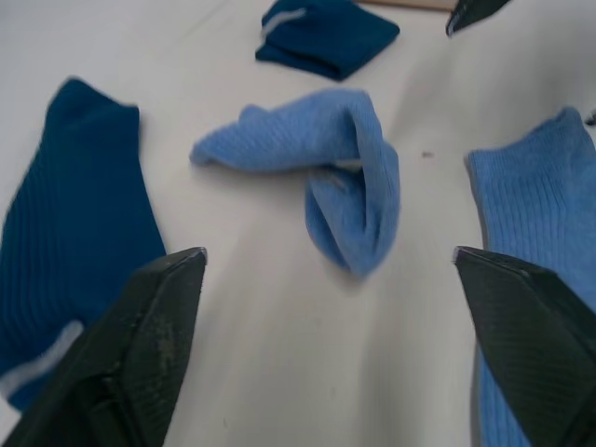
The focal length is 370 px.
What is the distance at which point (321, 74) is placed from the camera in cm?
28.7

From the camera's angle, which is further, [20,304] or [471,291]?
[20,304]

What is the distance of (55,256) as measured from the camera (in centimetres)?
18.1

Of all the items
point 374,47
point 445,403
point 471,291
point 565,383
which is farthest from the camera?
point 374,47

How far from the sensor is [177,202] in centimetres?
21.6

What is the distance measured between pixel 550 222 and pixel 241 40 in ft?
0.933

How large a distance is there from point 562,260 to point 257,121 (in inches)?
6.46

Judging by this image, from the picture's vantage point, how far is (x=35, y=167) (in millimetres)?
214

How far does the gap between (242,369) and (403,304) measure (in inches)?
3.05

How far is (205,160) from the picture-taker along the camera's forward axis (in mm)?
224

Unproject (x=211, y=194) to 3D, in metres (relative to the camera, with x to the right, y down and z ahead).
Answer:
(-0.051, -0.017, 0.217)

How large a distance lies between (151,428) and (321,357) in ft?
0.337

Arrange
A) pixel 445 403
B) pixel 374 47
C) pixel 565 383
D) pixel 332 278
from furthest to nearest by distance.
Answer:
pixel 374 47 → pixel 332 278 → pixel 445 403 → pixel 565 383

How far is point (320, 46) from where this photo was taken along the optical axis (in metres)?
0.289

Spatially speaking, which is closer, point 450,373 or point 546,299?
point 546,299

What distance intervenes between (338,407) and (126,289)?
0.353 ft

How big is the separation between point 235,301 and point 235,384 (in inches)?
1.50

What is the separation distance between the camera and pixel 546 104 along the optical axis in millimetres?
249

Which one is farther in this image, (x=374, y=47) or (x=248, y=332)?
(x=374, y=47)

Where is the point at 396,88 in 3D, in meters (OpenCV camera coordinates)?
(0.073, -0.099, 0.272)

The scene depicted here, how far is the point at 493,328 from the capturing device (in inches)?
3.26

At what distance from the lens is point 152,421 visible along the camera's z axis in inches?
2.51

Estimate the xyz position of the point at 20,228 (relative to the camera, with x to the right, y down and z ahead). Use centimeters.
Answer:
(-14.4, 0.3, 18.8)
